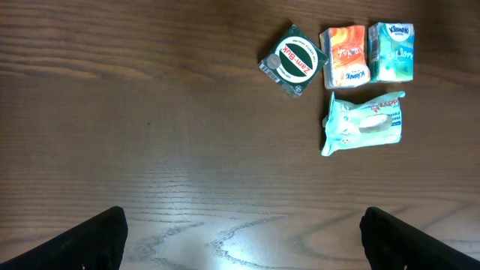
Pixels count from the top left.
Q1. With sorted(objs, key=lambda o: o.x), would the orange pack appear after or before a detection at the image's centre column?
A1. after

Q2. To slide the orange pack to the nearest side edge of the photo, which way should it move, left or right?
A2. right

